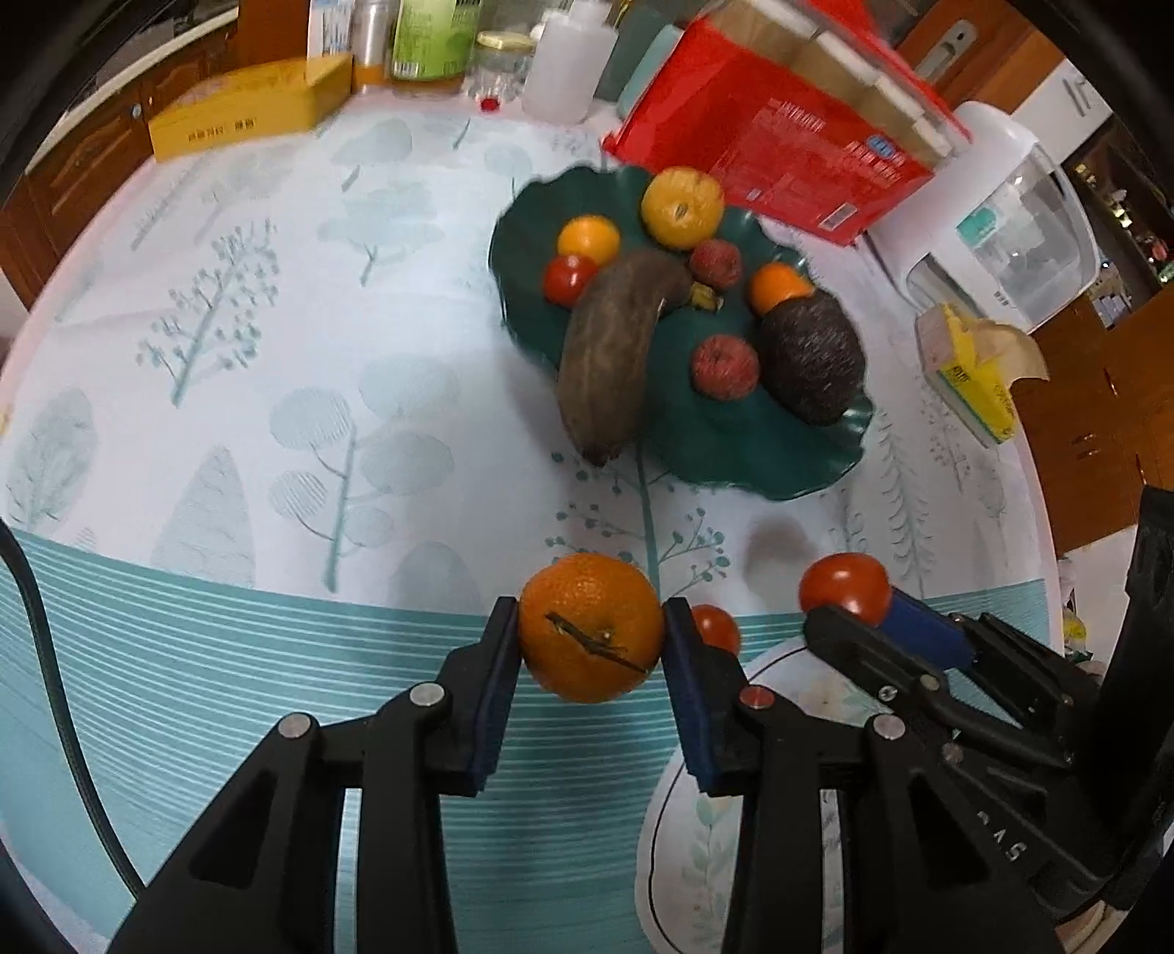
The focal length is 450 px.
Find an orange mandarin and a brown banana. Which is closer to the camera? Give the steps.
Orange mandarin: at (591, 628), depth ≈ 10.5 cm
Brown banana: at (616, 360), depth ≈ 14.6 cm
Compare the depths: 10.5 < 14.6
Answer: orange mandarin
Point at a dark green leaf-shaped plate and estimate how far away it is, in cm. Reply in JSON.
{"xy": [770, 456], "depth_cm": 21.0}
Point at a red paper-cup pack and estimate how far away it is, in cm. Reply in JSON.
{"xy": [778, 140], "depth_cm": 23.4}
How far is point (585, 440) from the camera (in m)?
0.143
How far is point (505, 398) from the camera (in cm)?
18.8
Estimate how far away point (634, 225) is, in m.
0.248
